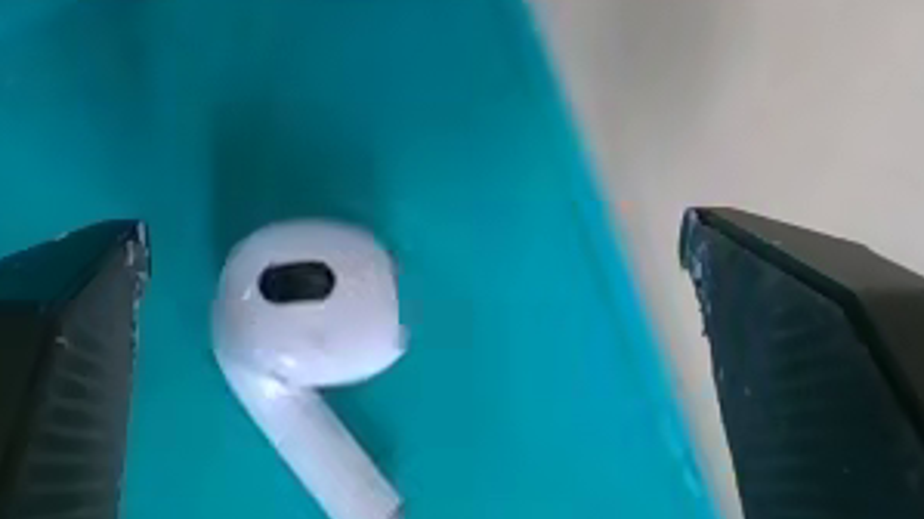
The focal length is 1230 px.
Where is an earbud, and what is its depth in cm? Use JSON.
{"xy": [307, 307], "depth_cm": 11.2}
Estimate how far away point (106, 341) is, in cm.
9.4
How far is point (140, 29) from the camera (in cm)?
12.2
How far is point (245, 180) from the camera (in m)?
0.124
